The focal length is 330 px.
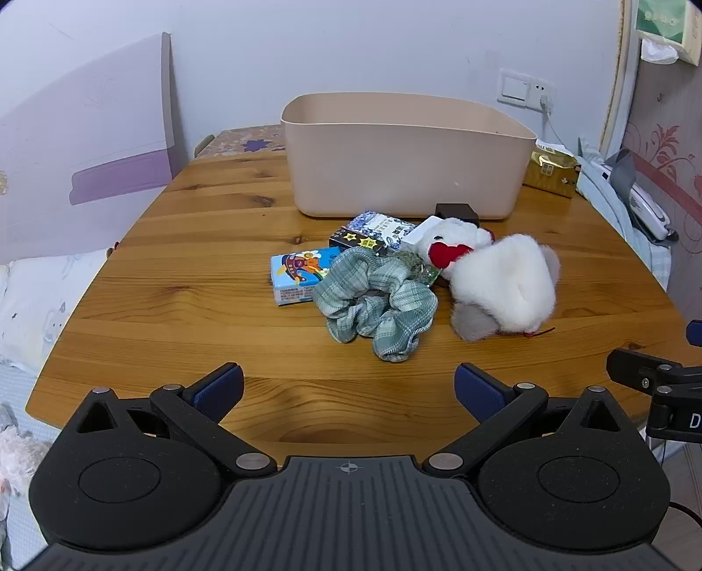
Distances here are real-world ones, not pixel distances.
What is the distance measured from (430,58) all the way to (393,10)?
145 mm

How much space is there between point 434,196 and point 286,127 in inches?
6.90

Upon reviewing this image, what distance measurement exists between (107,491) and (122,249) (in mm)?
405

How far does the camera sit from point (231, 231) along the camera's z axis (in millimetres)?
366

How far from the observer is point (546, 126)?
0.701 meters

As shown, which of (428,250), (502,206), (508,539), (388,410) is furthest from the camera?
(502,206)

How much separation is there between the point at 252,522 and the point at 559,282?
361 millimetres

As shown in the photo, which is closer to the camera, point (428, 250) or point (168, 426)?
point (168, 426)

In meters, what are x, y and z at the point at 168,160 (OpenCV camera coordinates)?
(-0.421, -0.296, 0.636)

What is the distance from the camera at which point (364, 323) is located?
0.239m

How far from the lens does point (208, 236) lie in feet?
1.182

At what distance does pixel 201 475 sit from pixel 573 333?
31.2 centimetres

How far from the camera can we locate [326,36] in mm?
567

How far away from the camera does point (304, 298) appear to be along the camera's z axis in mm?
279

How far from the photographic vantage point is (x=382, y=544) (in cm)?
3.9

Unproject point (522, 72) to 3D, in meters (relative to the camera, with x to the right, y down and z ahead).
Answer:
(0.435, -0.540, 0.607)

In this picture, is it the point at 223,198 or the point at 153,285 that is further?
the point at 223,198

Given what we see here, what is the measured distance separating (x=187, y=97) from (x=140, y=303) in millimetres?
626

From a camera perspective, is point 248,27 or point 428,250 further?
point 248,27

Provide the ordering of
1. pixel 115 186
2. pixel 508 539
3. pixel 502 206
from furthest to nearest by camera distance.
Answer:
pixel 115 186
pixel 502 206
pixel 508 539

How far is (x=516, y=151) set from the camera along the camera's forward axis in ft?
0.990

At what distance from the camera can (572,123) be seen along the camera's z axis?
0.684 metres

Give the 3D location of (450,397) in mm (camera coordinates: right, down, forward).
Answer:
(72, 78, 216)
